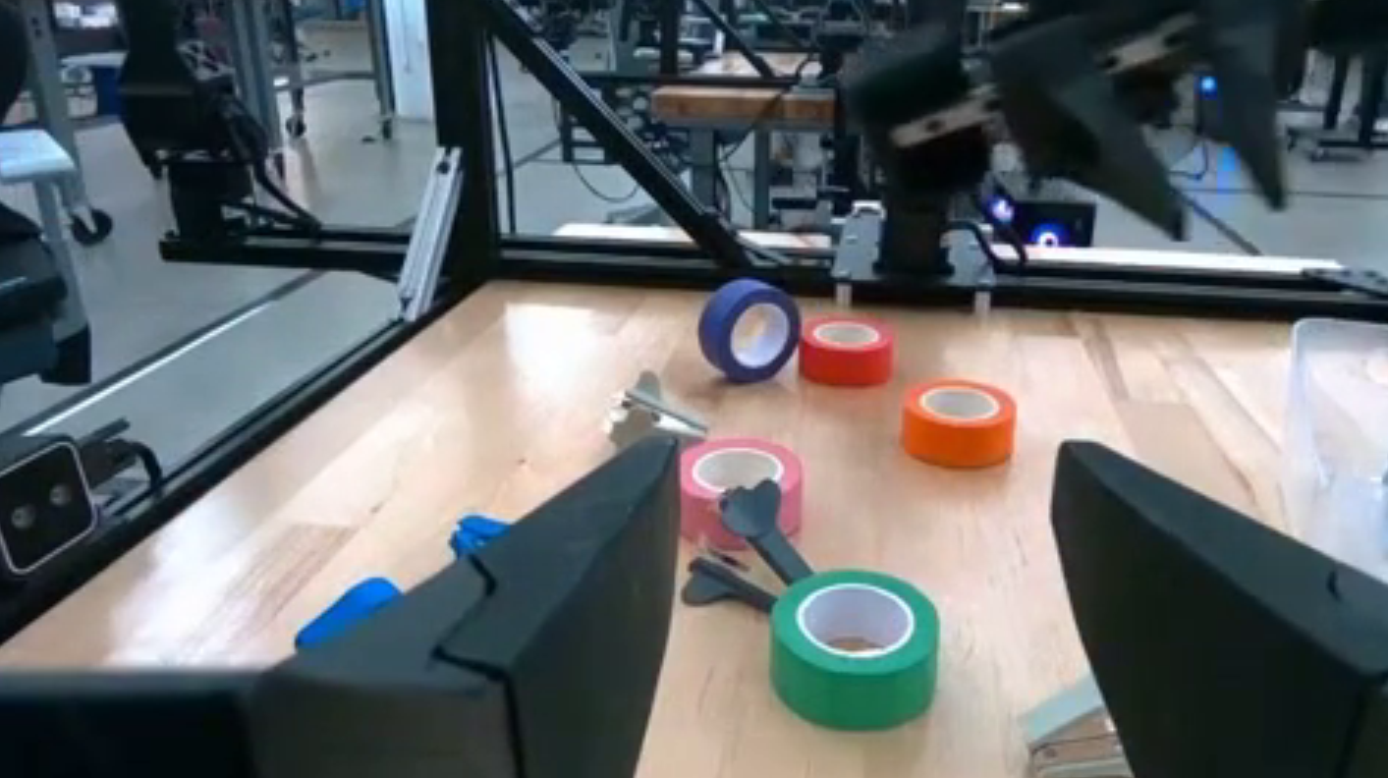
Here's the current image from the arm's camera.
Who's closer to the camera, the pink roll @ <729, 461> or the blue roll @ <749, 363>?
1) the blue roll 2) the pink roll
2
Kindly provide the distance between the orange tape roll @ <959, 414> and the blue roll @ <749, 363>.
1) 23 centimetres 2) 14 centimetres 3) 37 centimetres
2
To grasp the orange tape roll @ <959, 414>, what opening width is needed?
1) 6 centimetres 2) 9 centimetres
1
